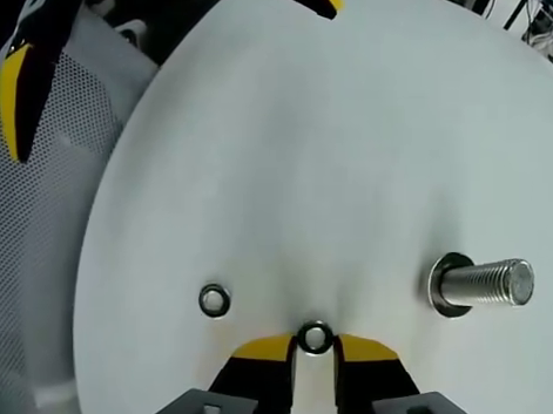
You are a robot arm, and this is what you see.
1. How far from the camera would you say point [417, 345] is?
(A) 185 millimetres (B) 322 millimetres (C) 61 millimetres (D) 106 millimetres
D
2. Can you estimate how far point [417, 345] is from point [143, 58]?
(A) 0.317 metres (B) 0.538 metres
A
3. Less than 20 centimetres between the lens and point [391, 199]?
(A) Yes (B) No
A
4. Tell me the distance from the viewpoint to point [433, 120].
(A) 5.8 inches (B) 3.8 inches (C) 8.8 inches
A
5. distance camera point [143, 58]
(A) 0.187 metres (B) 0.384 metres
A
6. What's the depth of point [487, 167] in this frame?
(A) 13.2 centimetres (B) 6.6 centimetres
A
